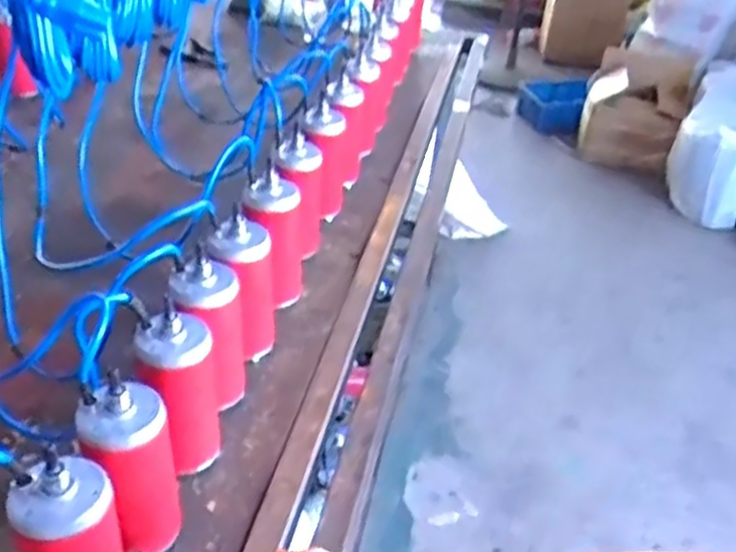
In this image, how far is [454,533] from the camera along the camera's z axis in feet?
5.64

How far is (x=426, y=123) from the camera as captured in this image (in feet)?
4.98

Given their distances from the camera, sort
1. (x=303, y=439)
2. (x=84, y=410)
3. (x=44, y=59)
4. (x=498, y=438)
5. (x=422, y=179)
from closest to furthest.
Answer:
1. (x=84, y=410)
2. (x=44, y=59)
3. (x=303, y=439)
4. (x=498, y=438)
5. (x=422, y=179)

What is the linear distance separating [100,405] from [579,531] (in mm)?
1423

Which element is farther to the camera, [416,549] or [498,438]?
[498,438]

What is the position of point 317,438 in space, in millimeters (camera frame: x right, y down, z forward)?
(-59, 191, 863)

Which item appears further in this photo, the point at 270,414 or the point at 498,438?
the point at 498,438

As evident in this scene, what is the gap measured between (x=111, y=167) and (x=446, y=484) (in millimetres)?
1071

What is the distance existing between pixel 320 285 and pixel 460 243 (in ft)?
5.29

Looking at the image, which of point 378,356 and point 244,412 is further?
point 378,356

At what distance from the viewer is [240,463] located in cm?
81.6

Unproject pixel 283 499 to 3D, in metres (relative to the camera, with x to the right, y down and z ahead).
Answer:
(-0.090, 0.238, 0.780)

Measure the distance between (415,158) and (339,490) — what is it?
2.861 feet

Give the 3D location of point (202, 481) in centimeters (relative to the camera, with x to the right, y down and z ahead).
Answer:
(-18.0, 22.5, 79.6)

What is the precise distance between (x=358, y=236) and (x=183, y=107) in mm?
407

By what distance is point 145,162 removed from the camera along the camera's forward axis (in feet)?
4.77

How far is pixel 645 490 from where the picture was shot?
1850mm

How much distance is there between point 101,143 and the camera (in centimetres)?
147.2

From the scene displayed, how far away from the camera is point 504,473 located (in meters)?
1.86

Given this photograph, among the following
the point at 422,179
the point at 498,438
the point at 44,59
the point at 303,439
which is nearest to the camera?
the point at 44,59

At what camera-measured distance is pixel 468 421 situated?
1975 millimetres

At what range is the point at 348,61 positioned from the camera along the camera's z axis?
1.36 metres

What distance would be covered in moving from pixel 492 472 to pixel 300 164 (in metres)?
1.12
